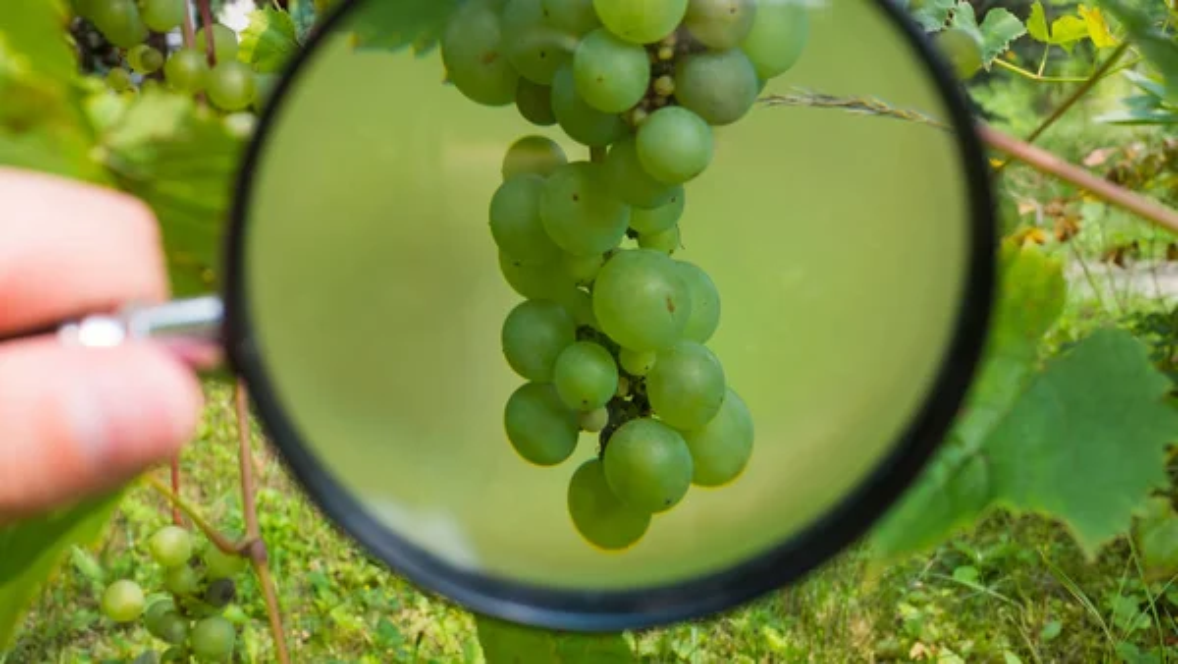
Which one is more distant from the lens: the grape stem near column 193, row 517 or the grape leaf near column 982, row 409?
the grape stem

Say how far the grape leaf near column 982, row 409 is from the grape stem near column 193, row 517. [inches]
about 9 inches

